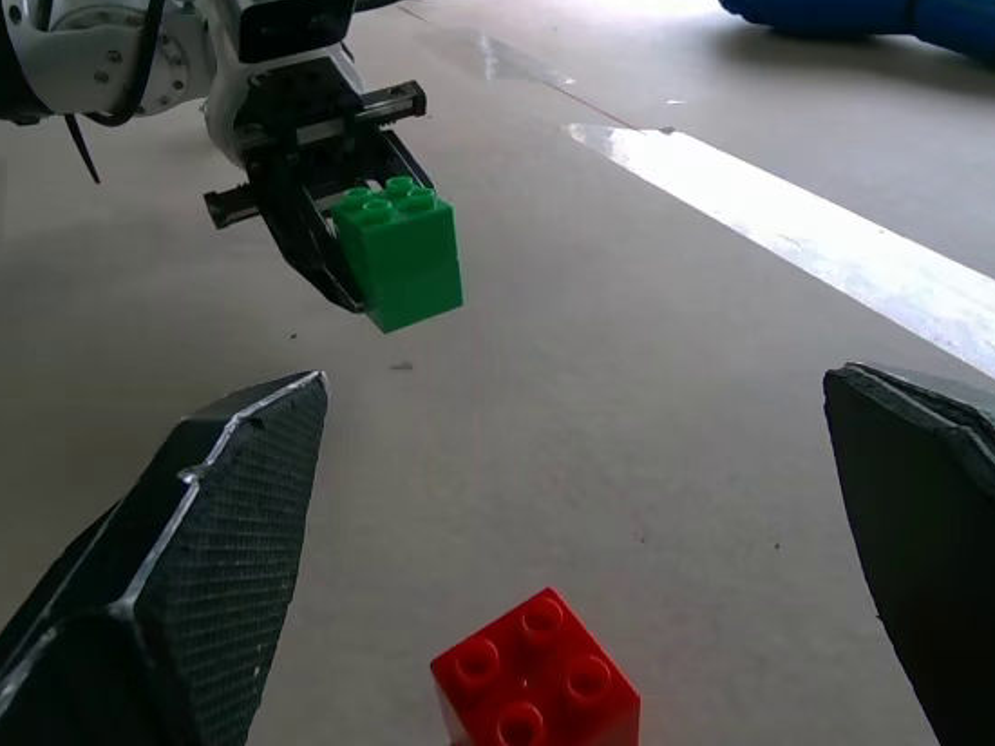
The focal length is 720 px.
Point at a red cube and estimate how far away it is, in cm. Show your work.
Location: (538, 681)
Endpoints: (431, 667), (615, 667)
Size in pixels = 615 - 431 = 184 px
Physical size: about 3.7 cm
Depth = focal length * physical size / size in pixels = 720 * 3.7 / 184 = 14.5 cm
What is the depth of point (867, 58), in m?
0.51
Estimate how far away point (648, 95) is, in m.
0.49
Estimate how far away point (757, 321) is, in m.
0.28
